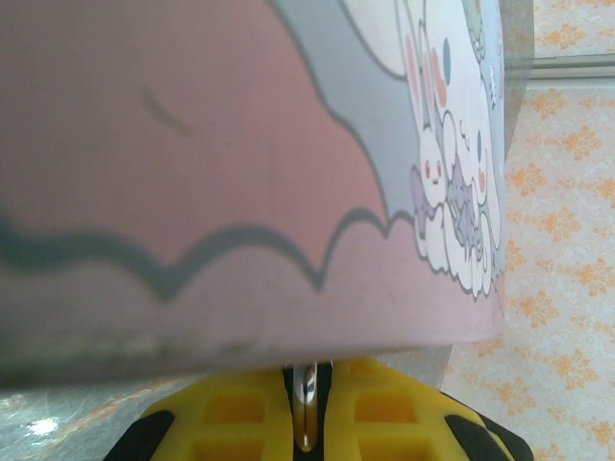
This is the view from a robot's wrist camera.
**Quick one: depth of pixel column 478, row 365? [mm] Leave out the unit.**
613

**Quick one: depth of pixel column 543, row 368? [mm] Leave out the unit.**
571

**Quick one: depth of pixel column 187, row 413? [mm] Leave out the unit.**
64

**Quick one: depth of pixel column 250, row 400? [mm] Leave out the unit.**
69

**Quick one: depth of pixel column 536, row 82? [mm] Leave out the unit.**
666

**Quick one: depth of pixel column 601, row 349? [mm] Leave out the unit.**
544

